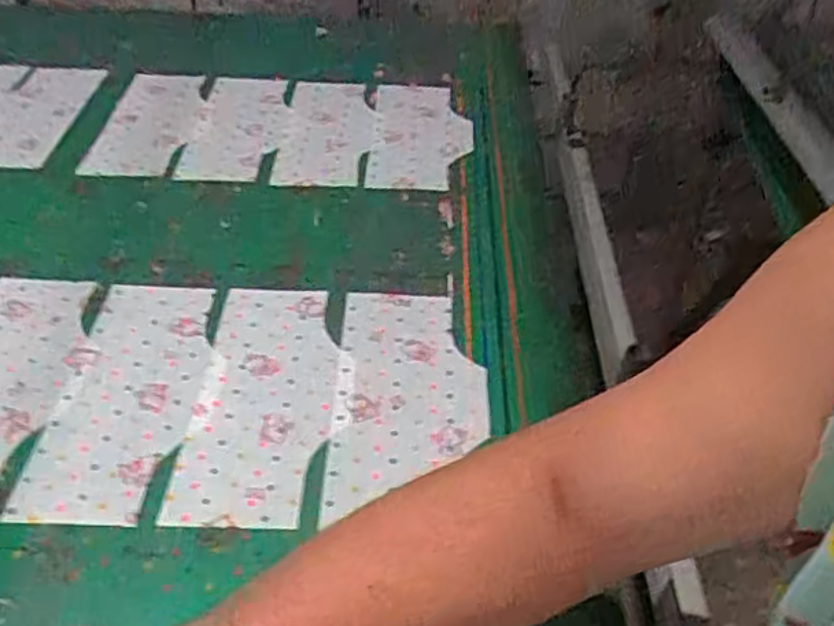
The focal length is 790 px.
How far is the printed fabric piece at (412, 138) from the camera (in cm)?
106.5
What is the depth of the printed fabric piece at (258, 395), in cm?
70.5
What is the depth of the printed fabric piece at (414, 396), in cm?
70.9
